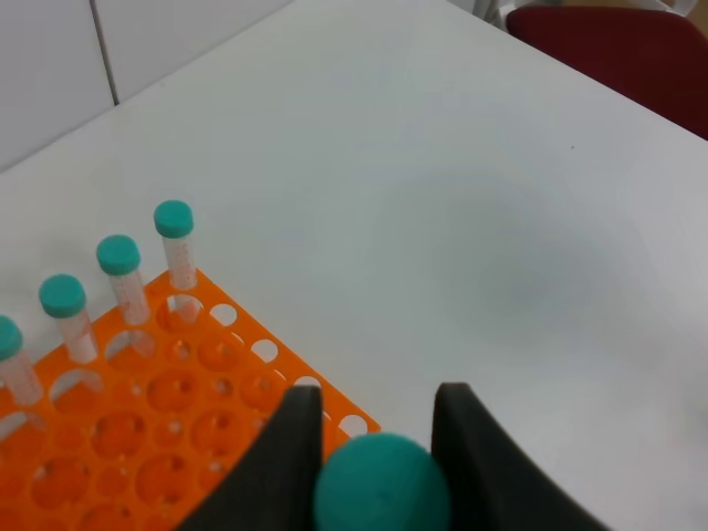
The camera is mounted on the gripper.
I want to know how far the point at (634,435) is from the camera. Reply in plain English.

Maybe 17.2 in.

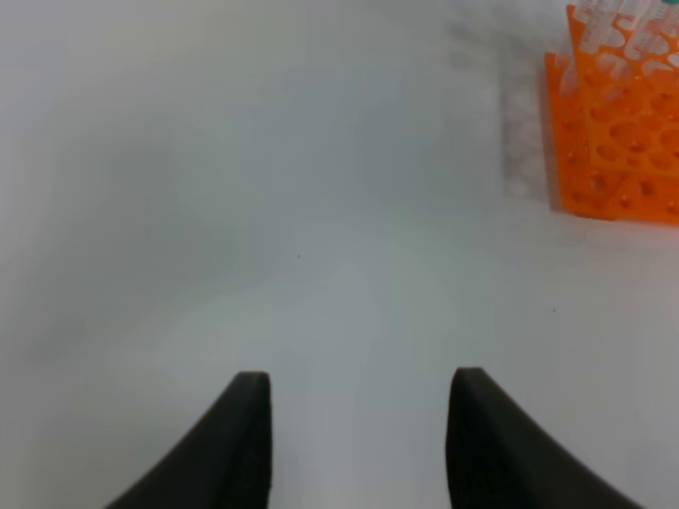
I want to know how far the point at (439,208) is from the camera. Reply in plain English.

Maybe 18.5 in.

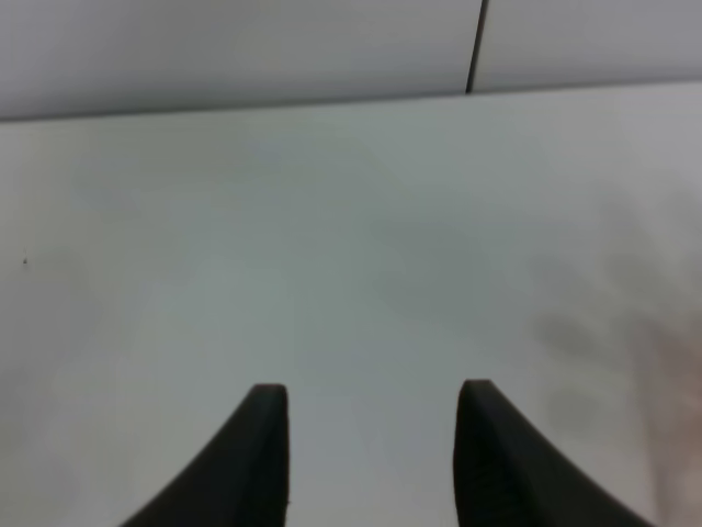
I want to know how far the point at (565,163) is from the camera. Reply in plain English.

Maybe 14.7 in.

